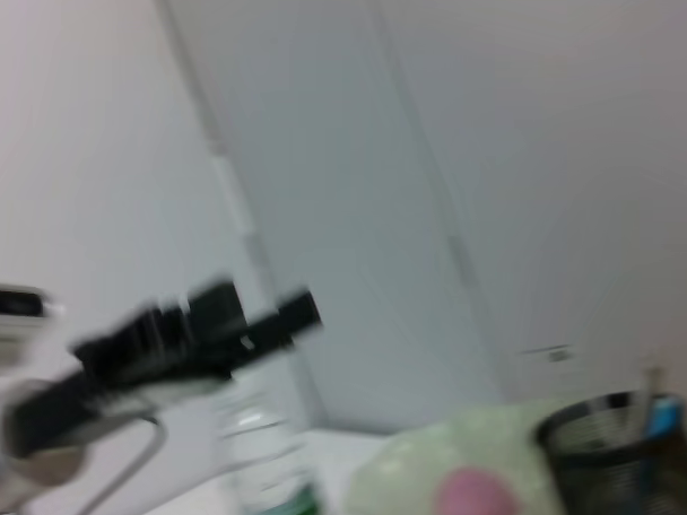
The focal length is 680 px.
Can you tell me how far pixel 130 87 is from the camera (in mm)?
877

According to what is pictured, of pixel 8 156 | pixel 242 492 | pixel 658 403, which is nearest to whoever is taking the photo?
pixel 658 403

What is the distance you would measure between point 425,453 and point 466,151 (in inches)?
10.14

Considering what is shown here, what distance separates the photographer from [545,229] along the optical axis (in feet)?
1.73

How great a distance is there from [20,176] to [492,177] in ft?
1.80

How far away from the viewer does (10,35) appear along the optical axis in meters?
0.81

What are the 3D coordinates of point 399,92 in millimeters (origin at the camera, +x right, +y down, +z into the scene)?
(50, -147, 606)

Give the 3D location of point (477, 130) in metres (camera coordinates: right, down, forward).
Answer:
(0.107, -0.102, 0.547)

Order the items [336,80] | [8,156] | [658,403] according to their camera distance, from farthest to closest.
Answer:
1. [8,156]
2. [336,80]
3. [658,403]

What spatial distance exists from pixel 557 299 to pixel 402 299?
0.654 ft

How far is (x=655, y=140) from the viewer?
43.7 cm

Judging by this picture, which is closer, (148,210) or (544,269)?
(544,269)

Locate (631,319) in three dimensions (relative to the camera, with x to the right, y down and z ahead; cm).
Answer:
(20.7, 4.4, 49.2)

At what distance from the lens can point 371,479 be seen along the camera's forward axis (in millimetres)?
547

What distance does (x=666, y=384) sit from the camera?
48.8 centimetres

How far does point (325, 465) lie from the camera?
0.78 metres

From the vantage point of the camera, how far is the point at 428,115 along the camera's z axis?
585 millimetres

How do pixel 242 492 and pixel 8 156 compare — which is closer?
pixel 242 492

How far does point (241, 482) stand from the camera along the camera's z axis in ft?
1.47

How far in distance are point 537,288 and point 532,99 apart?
0.497 ft

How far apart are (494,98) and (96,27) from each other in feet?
1.85

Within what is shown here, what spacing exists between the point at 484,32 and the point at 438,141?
103mm

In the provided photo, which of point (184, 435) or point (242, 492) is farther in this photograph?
point (184, 435)
